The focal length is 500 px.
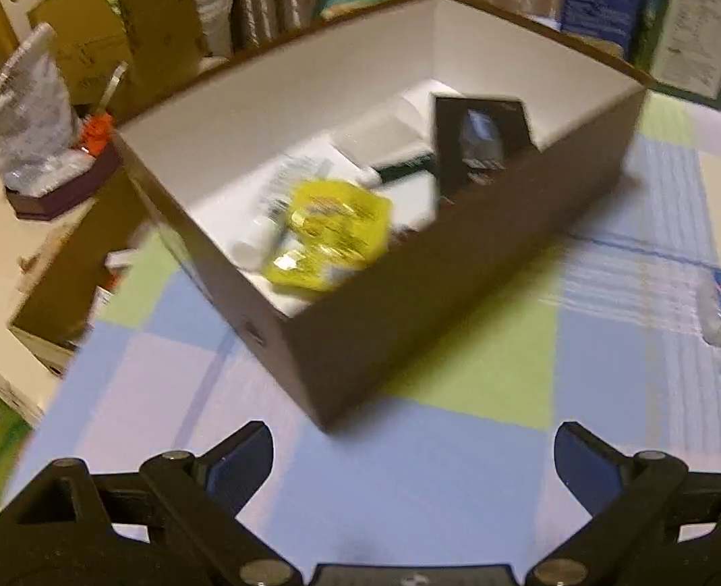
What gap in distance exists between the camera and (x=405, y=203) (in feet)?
1.351

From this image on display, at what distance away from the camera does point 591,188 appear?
36.3cm

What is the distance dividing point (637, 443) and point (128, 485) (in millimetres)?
300

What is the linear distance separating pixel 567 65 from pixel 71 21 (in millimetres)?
1118

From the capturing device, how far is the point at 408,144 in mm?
456

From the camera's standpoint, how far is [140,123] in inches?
13.73

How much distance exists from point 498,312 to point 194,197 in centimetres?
28.1

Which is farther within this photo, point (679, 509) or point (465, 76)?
point (465, 76)

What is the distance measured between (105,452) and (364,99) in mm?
400

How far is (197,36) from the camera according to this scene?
126.1 cm

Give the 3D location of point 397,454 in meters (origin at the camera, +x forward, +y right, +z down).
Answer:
(0.292, 0.021, 0.098)

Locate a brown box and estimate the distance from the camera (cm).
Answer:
[460, 274], 29.2 cm

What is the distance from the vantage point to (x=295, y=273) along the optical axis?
1.179ft

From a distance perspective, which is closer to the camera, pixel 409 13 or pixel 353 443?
pixel 353 443

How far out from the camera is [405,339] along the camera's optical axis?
0.978 feet

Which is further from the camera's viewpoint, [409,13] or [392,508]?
[409,13]

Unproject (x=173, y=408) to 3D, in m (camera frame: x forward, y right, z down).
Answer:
(0.322, -0.131, 0.078)

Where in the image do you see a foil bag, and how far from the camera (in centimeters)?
(25,125), 88.6 centimeters

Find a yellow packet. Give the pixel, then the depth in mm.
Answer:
(328, 230), 373 mm

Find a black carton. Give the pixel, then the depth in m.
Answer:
(480, 142), 0.360 m

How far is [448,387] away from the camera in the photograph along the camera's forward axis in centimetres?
31.6

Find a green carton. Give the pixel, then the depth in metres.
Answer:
(699, 17), 0.406 metres
